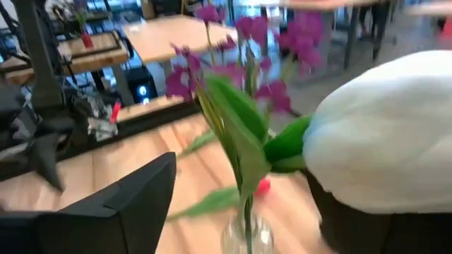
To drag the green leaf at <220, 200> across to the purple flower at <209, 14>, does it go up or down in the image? up
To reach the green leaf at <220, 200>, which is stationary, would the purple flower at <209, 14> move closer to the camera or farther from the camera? farther
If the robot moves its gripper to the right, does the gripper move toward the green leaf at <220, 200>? no
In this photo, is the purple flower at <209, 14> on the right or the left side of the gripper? left
